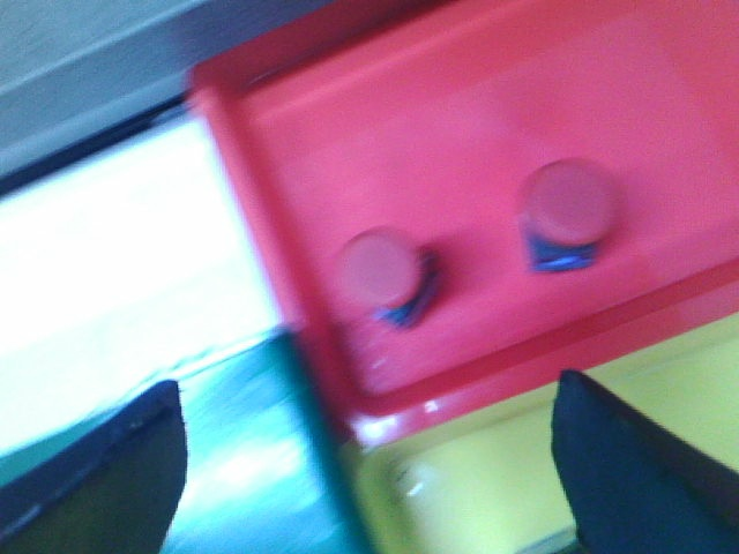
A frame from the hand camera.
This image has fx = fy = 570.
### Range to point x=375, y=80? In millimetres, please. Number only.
355

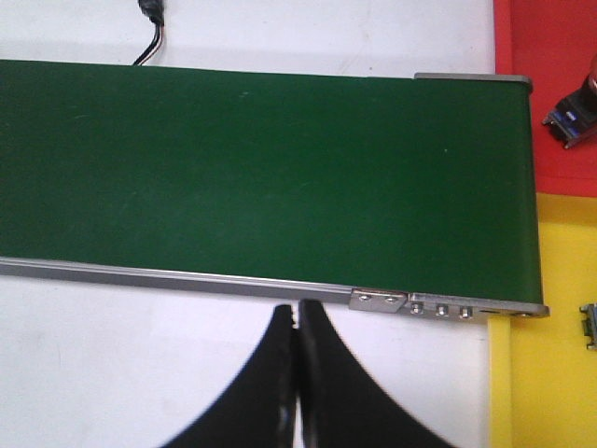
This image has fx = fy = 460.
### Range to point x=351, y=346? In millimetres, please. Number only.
332

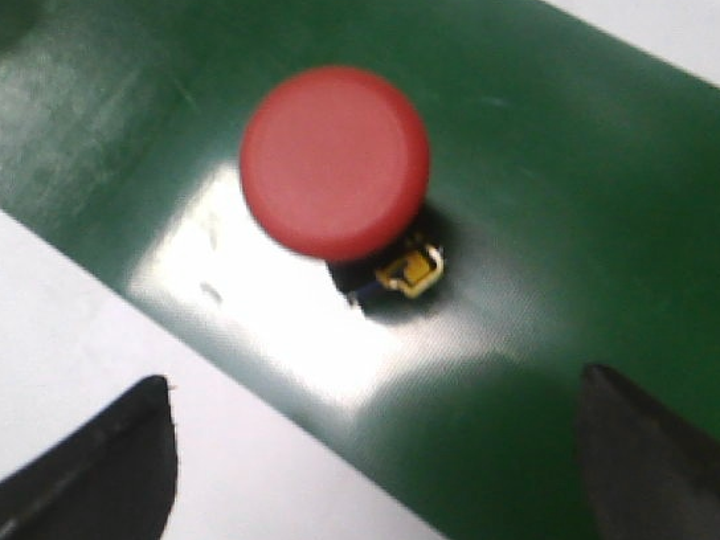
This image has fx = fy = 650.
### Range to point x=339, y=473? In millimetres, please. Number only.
259

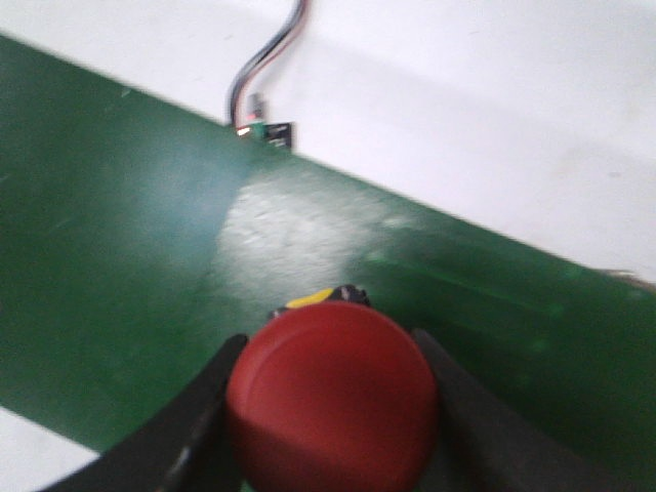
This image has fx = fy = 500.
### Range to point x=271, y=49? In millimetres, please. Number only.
284

